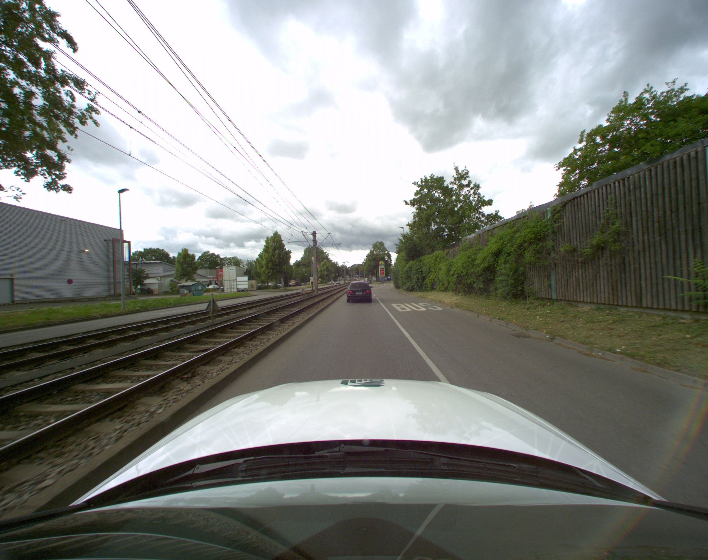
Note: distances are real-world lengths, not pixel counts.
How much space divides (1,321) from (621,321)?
23818 millimetres

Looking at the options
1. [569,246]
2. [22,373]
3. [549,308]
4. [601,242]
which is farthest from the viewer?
[549,308]

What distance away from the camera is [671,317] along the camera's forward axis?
17.9 ft

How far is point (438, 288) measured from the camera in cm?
2130

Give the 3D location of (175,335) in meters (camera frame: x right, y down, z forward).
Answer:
(-5.30, 1.63, 7.66)

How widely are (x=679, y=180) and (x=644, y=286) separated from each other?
7.22ft

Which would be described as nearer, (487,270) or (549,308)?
(549,308)

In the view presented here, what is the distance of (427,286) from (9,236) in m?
38.6

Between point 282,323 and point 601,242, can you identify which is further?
point 282,323

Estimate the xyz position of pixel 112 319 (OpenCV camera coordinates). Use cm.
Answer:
(-1365, 226, 1468)

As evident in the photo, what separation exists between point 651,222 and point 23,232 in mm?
43239

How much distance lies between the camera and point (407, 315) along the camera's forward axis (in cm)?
1134

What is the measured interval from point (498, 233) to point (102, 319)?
866 inches

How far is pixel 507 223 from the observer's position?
10.9 m

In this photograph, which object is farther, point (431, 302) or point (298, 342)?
point (431, 302)

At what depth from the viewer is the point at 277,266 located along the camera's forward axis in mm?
53589

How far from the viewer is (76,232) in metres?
30.3

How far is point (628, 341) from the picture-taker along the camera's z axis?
500 cm

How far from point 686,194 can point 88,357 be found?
12.4 metres

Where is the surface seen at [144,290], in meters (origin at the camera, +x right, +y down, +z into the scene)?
(-46.66, 2.65, 57.72)

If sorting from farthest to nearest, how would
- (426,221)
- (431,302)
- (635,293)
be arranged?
(426,221)
(431,302)
(635,293)

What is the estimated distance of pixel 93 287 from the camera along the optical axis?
32.1 metres

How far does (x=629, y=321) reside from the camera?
5.89 meters
